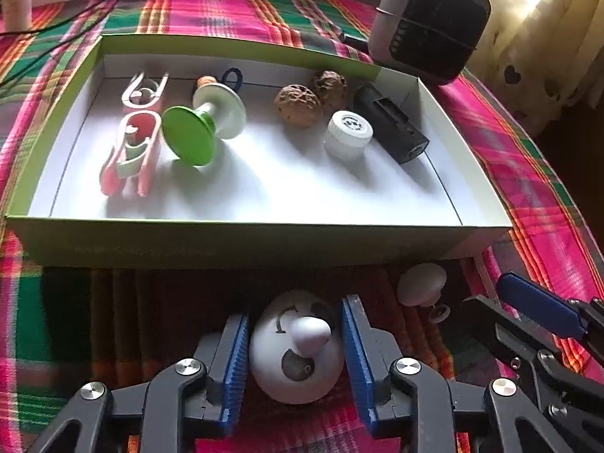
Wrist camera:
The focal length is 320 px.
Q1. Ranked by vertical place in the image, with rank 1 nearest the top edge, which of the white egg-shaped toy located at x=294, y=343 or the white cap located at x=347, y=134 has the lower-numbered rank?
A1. the white cap

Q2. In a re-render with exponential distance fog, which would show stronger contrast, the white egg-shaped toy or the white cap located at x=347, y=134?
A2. the white egg-shaped toy

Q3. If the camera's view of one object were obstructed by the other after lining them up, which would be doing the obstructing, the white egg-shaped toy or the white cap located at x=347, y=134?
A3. the white egg-shaped toy

